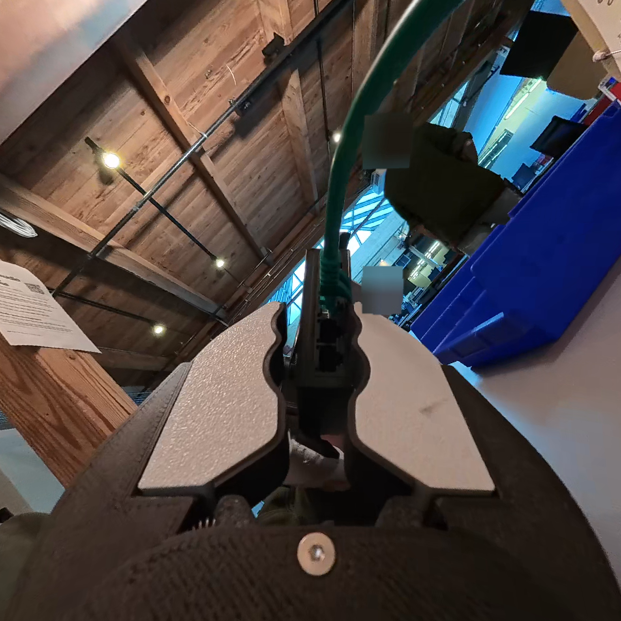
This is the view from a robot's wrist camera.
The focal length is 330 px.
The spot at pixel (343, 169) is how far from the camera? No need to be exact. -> 10 centimeters
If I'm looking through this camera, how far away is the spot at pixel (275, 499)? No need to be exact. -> 29 centimeters
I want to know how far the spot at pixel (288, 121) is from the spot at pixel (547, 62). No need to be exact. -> 307 centimeters
